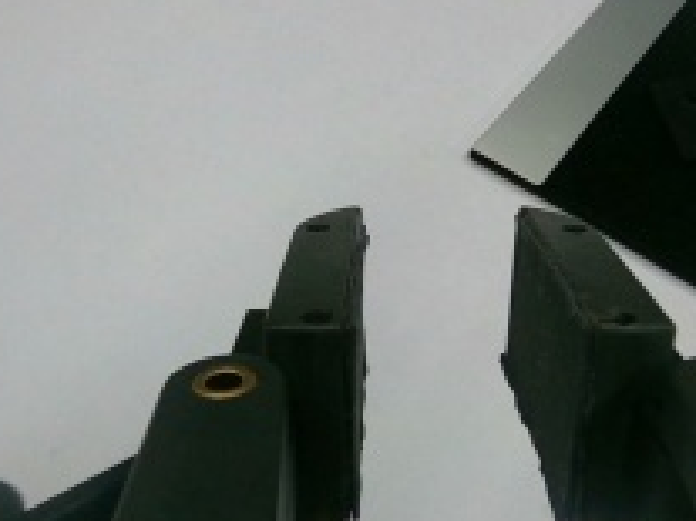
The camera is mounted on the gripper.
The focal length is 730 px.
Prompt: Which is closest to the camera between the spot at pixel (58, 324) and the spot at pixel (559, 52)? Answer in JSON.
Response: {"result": "spot at pixel (58, 324)"}

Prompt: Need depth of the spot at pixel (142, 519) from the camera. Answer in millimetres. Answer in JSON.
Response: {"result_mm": 61}

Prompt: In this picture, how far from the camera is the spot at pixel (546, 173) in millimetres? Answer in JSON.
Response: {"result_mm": 266}

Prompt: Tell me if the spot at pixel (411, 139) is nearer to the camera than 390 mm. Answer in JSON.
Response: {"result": true}

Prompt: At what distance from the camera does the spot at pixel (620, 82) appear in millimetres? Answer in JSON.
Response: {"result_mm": 294}

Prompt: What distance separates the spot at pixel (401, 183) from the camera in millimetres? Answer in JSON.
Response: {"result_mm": 264}

